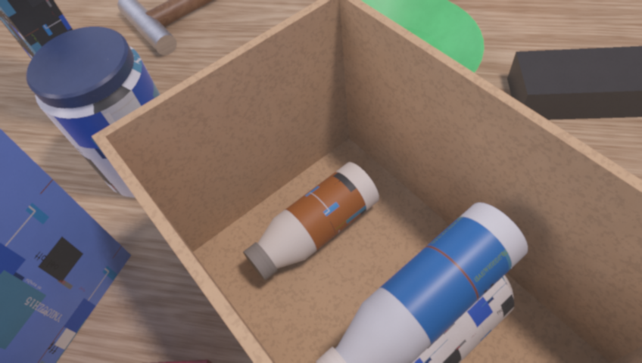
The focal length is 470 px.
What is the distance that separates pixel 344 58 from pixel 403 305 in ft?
0.692

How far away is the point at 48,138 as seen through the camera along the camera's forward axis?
20.52 inches

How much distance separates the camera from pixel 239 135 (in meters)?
0.366

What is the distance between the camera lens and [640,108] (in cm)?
45.3

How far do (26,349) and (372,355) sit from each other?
26.3cm

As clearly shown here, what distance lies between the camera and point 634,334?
0.994 ft

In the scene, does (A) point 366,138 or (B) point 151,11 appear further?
(B) point 151,11

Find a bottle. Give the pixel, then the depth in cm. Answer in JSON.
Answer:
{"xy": [313, 220], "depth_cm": 38.3}

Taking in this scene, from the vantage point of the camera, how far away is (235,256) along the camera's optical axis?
418 mm

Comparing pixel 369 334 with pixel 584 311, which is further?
pixel 584 311

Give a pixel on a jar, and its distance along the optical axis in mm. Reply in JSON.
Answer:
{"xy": [90, 89], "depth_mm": 350}

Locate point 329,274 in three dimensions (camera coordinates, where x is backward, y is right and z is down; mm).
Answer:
(-401, 7, 79)

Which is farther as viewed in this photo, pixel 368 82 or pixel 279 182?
pixel 279 182

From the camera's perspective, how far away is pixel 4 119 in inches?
21.44

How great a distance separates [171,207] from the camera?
14.45 inches

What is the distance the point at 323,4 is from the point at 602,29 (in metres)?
0.376

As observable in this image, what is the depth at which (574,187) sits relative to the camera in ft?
0.876

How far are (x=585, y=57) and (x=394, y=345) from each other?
0.364 meters

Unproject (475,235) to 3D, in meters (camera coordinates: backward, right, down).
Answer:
(-0.288, 0.094, 0.033)
